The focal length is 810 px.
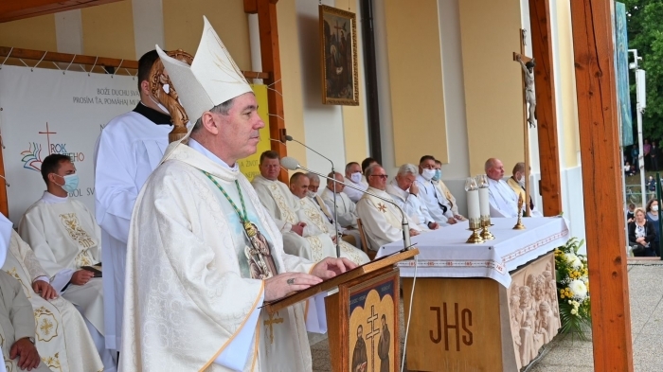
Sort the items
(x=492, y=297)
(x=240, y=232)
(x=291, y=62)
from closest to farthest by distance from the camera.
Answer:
(x=240, y=232) < (x=492, y=297) < (x=291, y=62)

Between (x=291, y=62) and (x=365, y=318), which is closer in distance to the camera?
(x=365, y=318)

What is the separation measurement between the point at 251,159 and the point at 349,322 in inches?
248

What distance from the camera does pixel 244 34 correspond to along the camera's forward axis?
9422 mm

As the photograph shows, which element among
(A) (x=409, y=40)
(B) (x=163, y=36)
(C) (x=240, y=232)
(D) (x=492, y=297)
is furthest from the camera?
(A) (x=409, y=40)

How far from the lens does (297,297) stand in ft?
7.98

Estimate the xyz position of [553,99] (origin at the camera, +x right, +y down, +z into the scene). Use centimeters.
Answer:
(187, -73, 683)

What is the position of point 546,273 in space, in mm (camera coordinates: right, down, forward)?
(1623, 656, 6098)

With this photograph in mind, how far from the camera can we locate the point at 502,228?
5.95 meters

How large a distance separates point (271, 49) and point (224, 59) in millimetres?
6269

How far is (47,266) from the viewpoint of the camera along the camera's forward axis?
5.69 meters

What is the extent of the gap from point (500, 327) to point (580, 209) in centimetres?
1019

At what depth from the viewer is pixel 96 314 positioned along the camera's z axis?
540 cm

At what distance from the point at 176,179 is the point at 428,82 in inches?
420

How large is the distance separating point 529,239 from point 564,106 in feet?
30.7

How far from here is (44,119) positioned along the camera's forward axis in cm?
630

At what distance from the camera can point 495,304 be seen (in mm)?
5039

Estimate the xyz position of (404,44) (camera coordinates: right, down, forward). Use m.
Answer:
(1.18, -2.26, 12.97)

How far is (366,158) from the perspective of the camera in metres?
11.9

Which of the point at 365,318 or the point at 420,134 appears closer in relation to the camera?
the point at 365,318

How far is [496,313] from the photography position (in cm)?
504

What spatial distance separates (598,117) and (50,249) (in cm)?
388

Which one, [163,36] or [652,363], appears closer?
[652,363]
